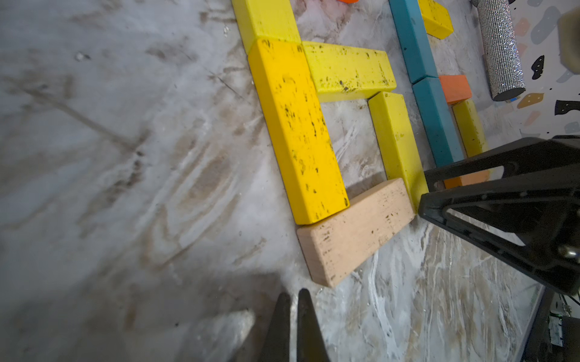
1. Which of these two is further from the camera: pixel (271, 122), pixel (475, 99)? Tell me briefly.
pixel (475, 99)
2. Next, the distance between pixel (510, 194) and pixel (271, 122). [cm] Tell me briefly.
About 14 cm, straight-line.
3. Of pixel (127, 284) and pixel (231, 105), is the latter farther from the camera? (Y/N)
Y
